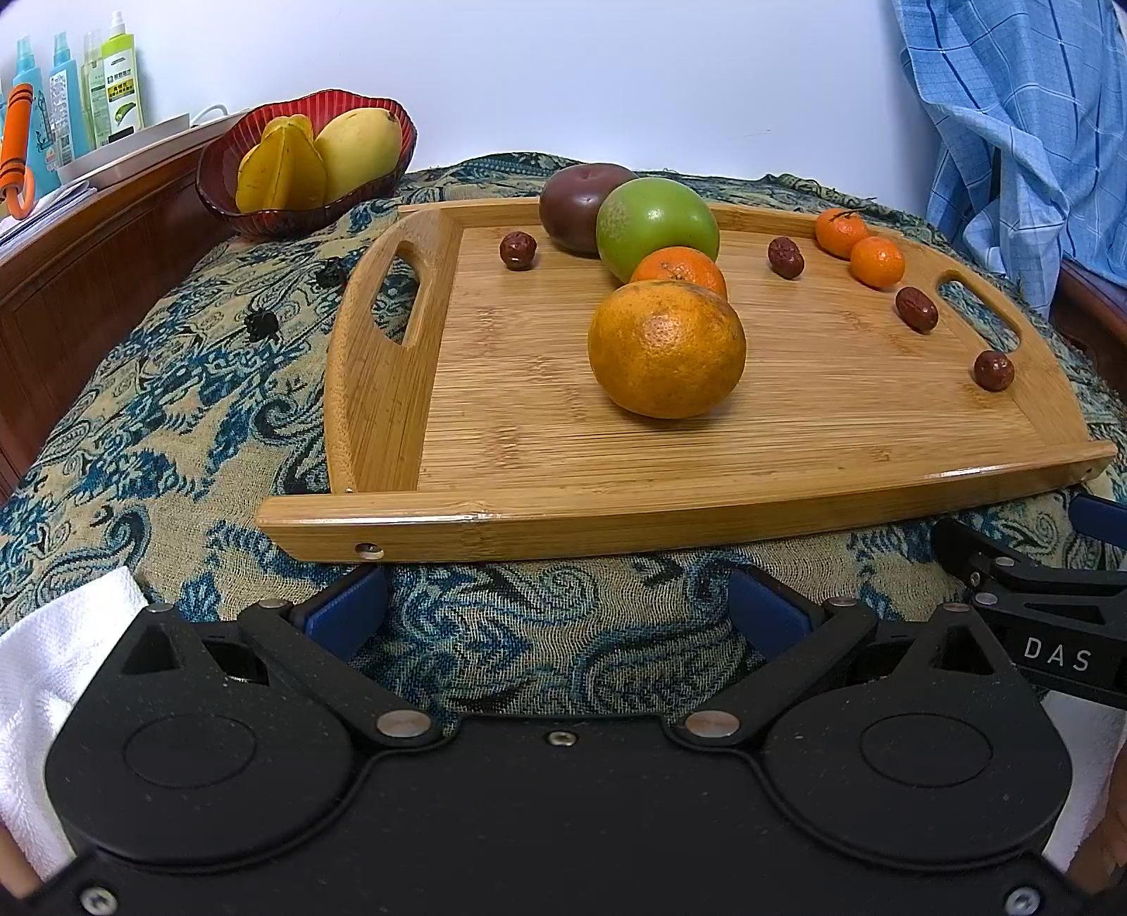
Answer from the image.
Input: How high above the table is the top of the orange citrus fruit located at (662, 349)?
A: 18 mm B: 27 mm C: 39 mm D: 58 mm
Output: D
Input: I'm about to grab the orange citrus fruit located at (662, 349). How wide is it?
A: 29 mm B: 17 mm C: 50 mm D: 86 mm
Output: C
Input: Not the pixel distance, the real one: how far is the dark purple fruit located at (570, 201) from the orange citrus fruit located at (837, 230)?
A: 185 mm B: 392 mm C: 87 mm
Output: A
